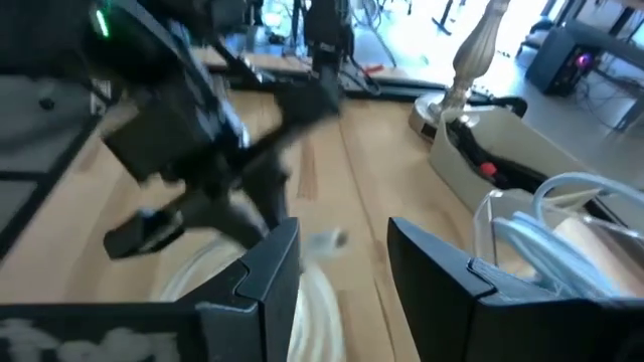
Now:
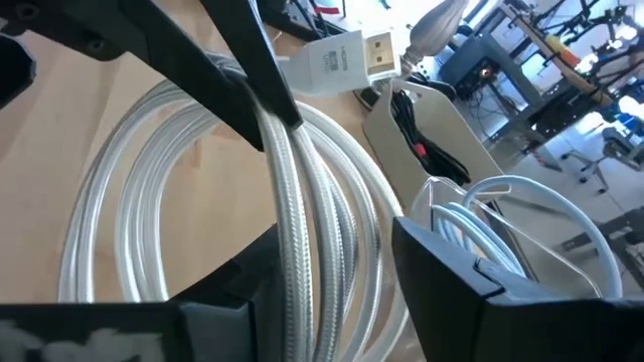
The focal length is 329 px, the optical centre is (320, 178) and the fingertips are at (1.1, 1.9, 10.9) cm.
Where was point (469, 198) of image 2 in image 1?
[537, 207]
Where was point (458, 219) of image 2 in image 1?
[519, 230]
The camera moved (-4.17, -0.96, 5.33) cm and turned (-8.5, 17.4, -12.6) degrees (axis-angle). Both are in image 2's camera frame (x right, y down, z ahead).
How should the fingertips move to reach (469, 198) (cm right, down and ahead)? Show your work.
Same point in image 1: (537, 207)
Lens distortion: small
Corrected for the turn = (537, 207) rotated by (8.5, -17.4, 12.6) degrees = (409, 188)
Disparity in x = 409 - 469 = -60 px
Pixels from centre = 409 - 320 = 89 px
Depth = (focal length * move right - pixels from centre * move ahead) / disparity = (329 * (-4.17) - 89 * 5.33) / (-60) = (-1371.93 - 474.37) / (-60) = -1846.3 / (-60) = 30.8 cm
Right of the camera = (x - centre x) * depth / focal length = (469 - 320) * 30.8 / 329 = 13.9 cm
Down from the camera = (y - centre y) * depth / focal length = (198 - 178) * 30.8 / 329 = 1.9 cm
Offset = (right, down, depth) - fingertips = (13.9, 1.9, 30.8) - (1.1, 1.9, 10.9) = (12.8, 0.0, 19.9) cm
If I closed now, would that point be between the fingertips? no
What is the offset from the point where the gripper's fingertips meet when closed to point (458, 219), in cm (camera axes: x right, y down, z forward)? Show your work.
Same point in image 1: (519, 230)
Lens distortion: small
Corrected for the turn = (519, 230) rotated by (8.5, -17.4, 12.6) degrees = (390, 204)
Disparity in x = 390 - 458 = -68 px
Pixels from centre = 390 - 320 = 70 px
Depth = (focal length * move right - pixels from centre * move ahead) / disparity = (329 * (-4.17) - 70 * 5.33) / (-68) = (-1371.93 - 373.1) / (-68) = -1745.03 / (-68) = 25.7 cm
Right of the camera = (x - centre x) * depth / focal length = (458 - 320) * 25.7 / 329 = 10.8 cm
Down from the camera = (y - centre y) * depth / focal length = (219 - 178) * 25.7 / 329 = 3.2 cm
Offset = (right, down, depth) - fingertips = (10.8, 3.2, 25.7) - (1.1, 1.9, 10.9) = (9.7, 1.3, 14.8) cm
If I closed now, would that point be between the fingertips? no
